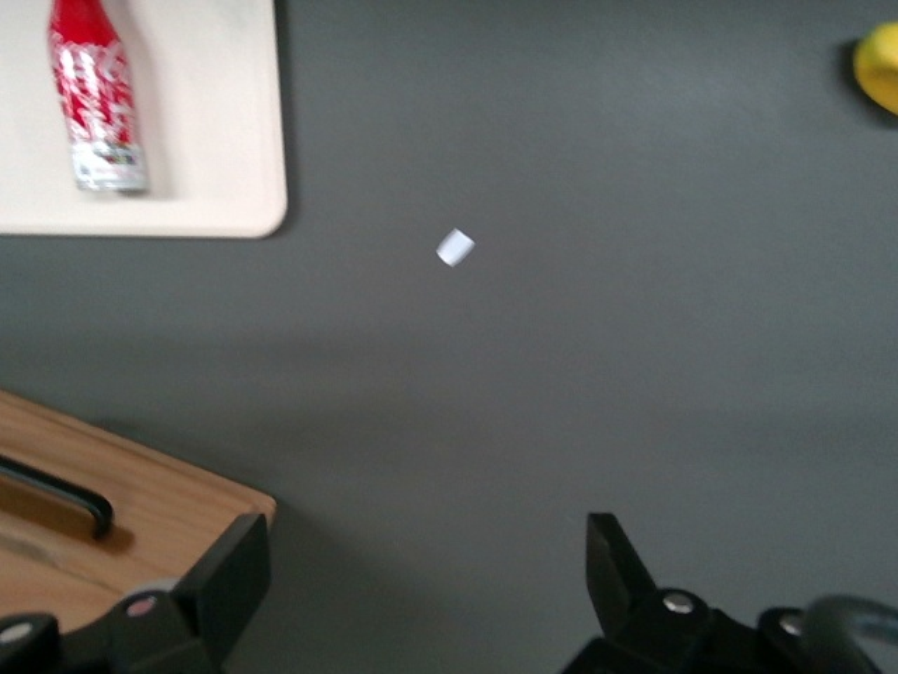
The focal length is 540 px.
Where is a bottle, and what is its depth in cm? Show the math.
Pixel: (93, 96)
Edges: (60, 103), (132, 88)
Apparent size = sqrt((132 - 60)^2 + (103 - 88)^2) = 74 px
Real size: about 5.8 cm
Distance from the camera = focal length * real size / apparent size = 540 * 5.8 / 74 = 42.3 cm
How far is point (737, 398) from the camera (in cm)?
50.2
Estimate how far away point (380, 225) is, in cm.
47.9
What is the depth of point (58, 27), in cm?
43.4
